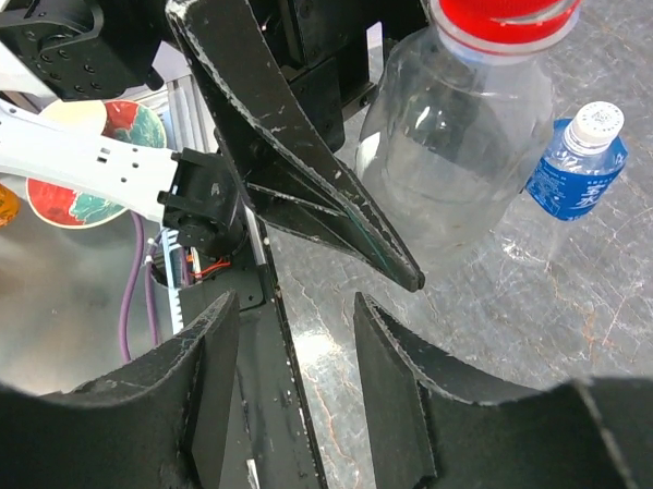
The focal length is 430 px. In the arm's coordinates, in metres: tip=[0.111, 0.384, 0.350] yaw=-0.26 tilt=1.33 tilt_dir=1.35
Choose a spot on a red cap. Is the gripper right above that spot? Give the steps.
Red cap: at (494, 11)
Spot straight below the gripper: (353, 403)
Error right in the image ≈ 0.055 m
Error up in the image ≈ 0.031 m
Image right, in the arm's axes = (cos(yaw), sin(yaw)) = (cos(-0.26), sin(-0.26)) = (0.966, -0.257)
Image up, in the arm's axes = (-sin(yaw), cos(yaw)) = (0.257, 0.966)
Move = error right × image right + error up × image up = 0.055 × (0.966, -0.257) + 0.031 × (0.257, 0.966) = (0.061, 0.016) m
Target = tip + move = (0.111, 0.384) + (0.061, 0.016) = (0.172, 0.400) m
Distance to move = √(0.061² + 0.016²) = 0.063 m
Lined up (within 0.02 m)? 0.063 ≥ 0.02, so no
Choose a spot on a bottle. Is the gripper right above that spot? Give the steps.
Bottle: at (458, 129)
Spot straight below the gripper: (353, 403)
Error right in the image ≈ 0.053 m
Error up in the image ≈ 0.032 m
Image right, in the arm's axes = (cos(yaw), sin(yaw)) = (cos(-0.26), sin(-0.26)) = (0.966, -0.257)
Image up, in the arm's axes = (-sin(yaw), cos(yaw)) = (0.257, 0.966)
Move = error right × image right + error up × image up = 0.053 × (0.966, -0.257) + 0.032 × (0.257, 0.966) = (0.059, 0.017) m
Target = tip + move = (0.111, 0.384) + (0.059, 0.017) = (0.170, 0.401) m
Distance to move = √(0.059² + 0.017²) = 0.061 m
Lined up (within 0.02 m)? 0.061 ≥ 0.02, so no
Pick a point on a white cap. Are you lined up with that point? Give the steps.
White cap: at (599, 122)
Spot straight below the gripper: (353, 403)
Error right in the image ≈ 0.196 m
Error up in the image ≈ 0.159 m
Image right, in the arm's axes = (cos(yaw), sin(yaw)) = (cos(-0.26), sin(-0.26)) = (0.966, -0.257)
Image up, in the arm's axes = (-sin(yaw), cos(yaw)) = (0.257, 0.966)
Move = error right × image right + error up × image up = 0.196 × (0.966, -0.257) + 0.159 × (0.257, 0.966) = (0.230, 0.103) m
Target = tip + move = (0.111, 0.384) + (0.230, 0.103) = (0.341, 0.487) m
Distance to move = √(0.230² + 0.103²) = 0.252 m
Lined up (within 0.02 m)? 0.252 ≥ 0.02, so no
